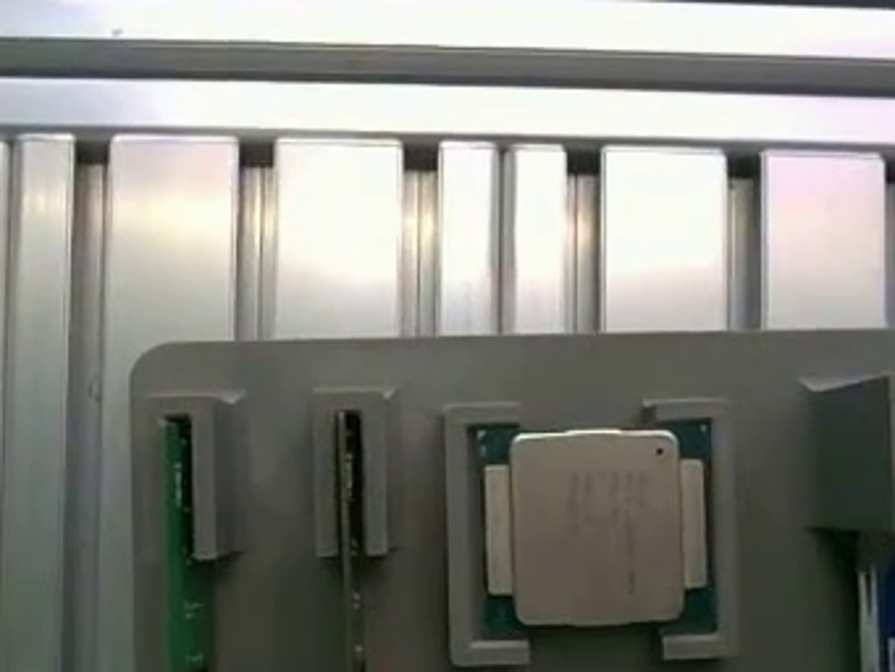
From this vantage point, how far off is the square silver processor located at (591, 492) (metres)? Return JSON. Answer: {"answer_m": 0.229}
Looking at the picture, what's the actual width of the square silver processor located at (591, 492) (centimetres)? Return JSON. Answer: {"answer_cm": 3.8}
